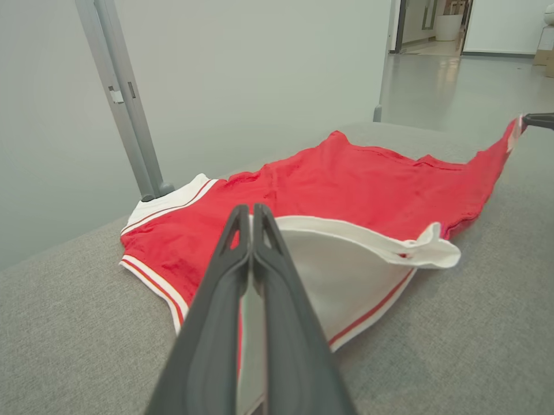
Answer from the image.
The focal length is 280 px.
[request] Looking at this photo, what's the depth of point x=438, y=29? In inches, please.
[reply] ~161.3 inches.
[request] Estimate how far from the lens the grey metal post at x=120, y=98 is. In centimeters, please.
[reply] ~56.5 centimeters.
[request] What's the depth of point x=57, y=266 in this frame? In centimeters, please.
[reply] ~29.6 centimeters.
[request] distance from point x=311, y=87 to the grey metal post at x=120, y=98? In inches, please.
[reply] ~23.9 inches.
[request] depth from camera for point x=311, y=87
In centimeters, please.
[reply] ~93.5 centimeters.
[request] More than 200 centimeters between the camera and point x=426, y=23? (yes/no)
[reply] Yes.
